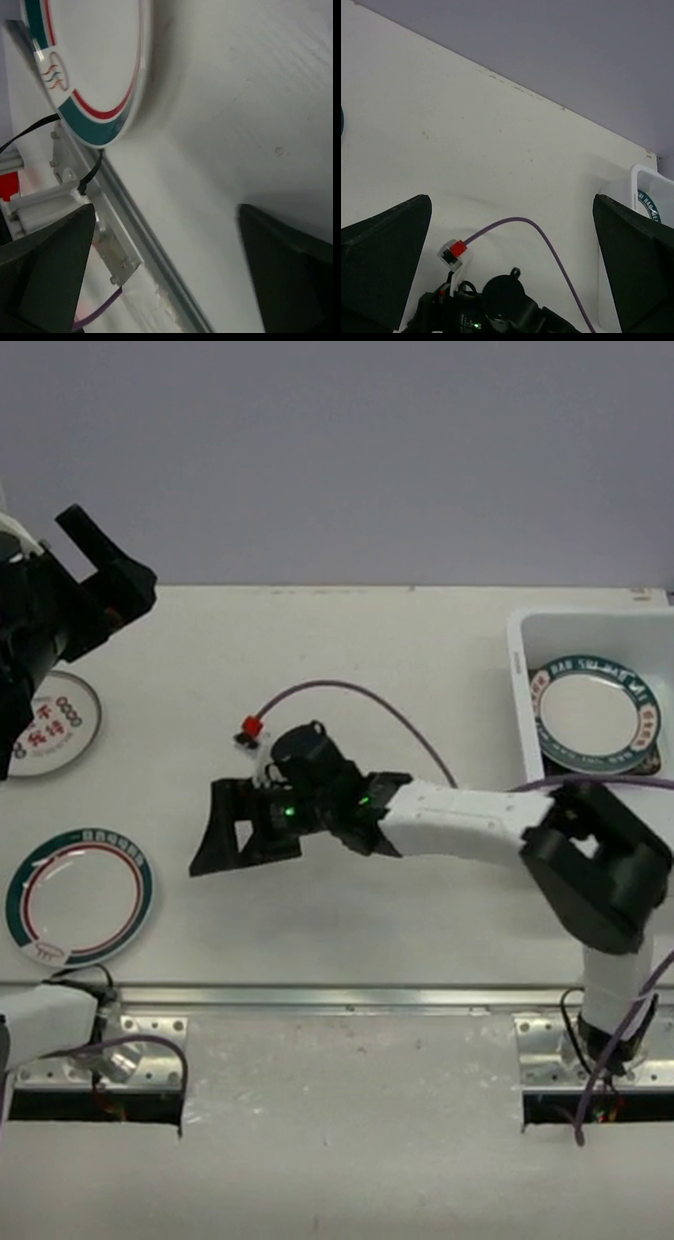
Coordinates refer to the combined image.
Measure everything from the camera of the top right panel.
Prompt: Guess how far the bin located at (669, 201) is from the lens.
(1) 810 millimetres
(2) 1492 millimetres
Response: (1) 810 millimetres

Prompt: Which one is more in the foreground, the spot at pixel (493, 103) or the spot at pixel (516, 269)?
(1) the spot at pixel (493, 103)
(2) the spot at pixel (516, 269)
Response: (2) the spot at pixel (516, 269)

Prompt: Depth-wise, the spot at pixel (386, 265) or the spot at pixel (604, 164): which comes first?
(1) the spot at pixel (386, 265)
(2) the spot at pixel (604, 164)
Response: (1) the spot at pixel (386, 265)

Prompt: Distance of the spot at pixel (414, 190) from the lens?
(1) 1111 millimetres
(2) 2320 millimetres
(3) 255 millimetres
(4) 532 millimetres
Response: (4) 532 millimetres

